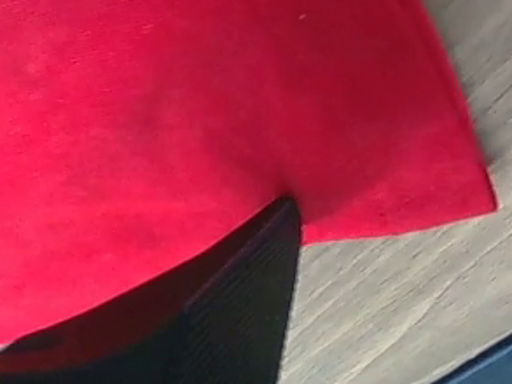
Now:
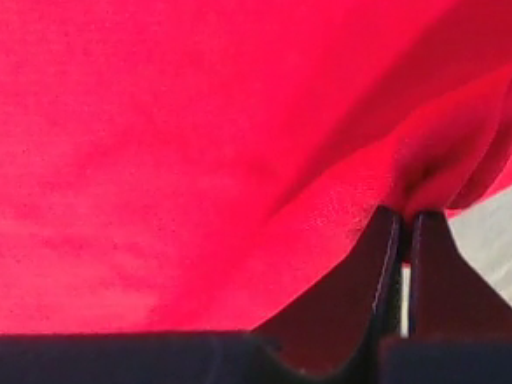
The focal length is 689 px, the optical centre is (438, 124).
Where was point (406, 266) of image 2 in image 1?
on the gripper
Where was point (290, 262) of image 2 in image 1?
out of view
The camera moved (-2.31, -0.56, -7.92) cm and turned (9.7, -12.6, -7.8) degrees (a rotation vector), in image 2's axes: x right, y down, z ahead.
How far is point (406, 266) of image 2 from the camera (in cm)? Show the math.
Match in image 1: it moves with the camera, so can't triangulate
Depth by eye ≈ 11.5 cm
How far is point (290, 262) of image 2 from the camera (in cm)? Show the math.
Match in image 1: out of view, so can't triangulate
Depth by eye ≈ 23.0 cm
